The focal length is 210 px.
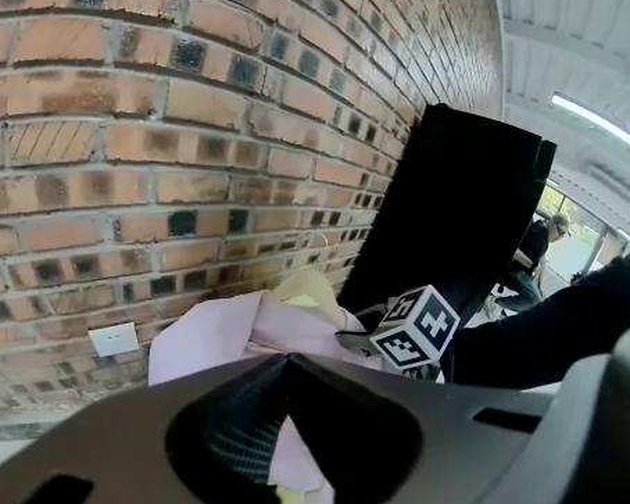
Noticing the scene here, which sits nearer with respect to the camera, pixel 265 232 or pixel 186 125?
pixel 186 125

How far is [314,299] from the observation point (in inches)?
13.89

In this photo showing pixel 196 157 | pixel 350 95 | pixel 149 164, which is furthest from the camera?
pixel 350 95

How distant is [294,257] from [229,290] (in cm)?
18.0

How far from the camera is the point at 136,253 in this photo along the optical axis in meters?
0.237

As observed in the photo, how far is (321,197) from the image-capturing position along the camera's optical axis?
463 mm

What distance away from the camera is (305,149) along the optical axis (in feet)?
1.167

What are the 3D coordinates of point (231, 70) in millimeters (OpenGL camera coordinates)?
(-100, 230, -198)

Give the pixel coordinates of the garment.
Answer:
(218, 333)

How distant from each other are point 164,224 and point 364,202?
20.68 inches

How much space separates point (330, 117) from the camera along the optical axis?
0.353m

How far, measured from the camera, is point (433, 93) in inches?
22.64

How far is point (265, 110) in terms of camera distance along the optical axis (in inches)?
10.34

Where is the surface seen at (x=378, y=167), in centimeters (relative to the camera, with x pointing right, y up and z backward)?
(18.3, 24.0, -56.7)

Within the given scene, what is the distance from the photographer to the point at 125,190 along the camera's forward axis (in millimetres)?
188

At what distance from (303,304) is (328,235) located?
0.876 feet

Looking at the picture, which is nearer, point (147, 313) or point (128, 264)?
point (128, 264)

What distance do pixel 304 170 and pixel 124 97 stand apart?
30.4 cm
